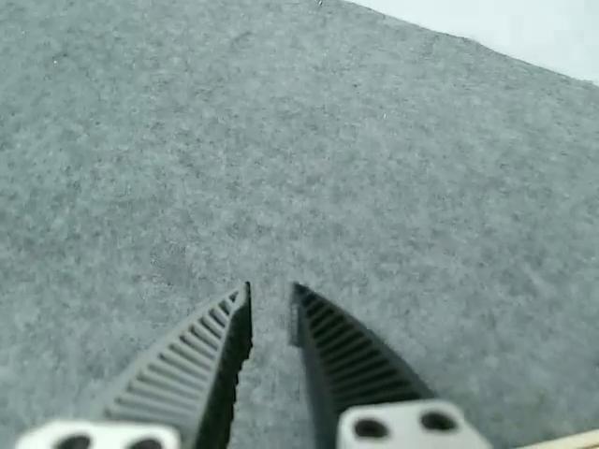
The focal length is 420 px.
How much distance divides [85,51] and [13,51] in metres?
0.05

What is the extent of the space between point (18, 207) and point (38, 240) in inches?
1.11

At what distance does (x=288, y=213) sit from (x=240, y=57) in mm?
157

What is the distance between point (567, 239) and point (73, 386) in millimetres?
268

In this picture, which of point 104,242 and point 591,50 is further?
point 591,50

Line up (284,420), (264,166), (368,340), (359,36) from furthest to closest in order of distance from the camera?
(359,36)
(264,166)
(284,420)
(368,340)

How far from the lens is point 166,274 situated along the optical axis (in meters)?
0.22

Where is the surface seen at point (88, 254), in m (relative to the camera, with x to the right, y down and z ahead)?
(-0.109, 0.013, 0.220)

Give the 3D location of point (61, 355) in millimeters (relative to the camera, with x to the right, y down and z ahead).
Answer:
(-107, 57, 191)

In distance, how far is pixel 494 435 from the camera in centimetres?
17.9

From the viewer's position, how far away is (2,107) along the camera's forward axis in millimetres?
281

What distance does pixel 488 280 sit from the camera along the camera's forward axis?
225mm

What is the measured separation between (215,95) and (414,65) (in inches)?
6.42

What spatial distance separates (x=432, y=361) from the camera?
19.6 centimetres

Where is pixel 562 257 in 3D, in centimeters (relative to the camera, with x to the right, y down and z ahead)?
(14.8, 1.6, 23.8)

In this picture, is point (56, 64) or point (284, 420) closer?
point (284, 420)

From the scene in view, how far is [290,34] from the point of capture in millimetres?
354

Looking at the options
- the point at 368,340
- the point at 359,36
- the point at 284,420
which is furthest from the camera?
the point at 359,36

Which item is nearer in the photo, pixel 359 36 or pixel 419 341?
pixel 419 341

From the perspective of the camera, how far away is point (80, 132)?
27.1 cm

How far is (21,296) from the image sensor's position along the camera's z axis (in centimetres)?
20.5

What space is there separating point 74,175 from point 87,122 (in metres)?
0.05

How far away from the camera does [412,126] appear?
0.980 feet
